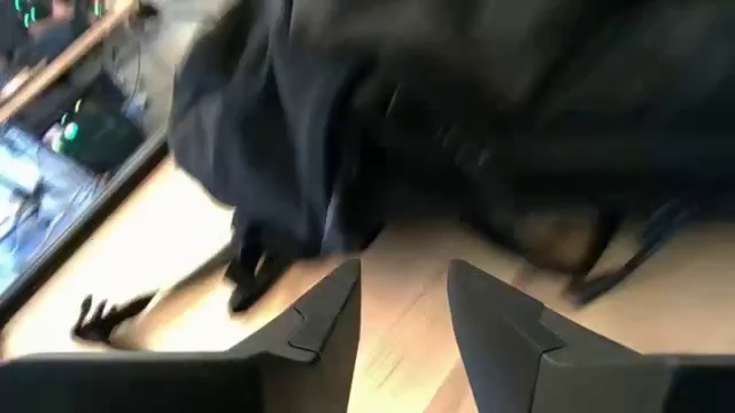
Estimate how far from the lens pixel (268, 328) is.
Approximately 6.4 cm
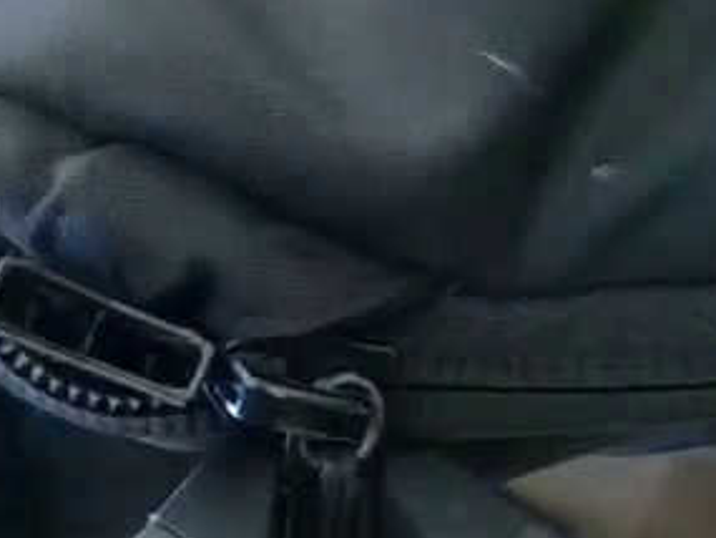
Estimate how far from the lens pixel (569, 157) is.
Approximately 10.7 cm
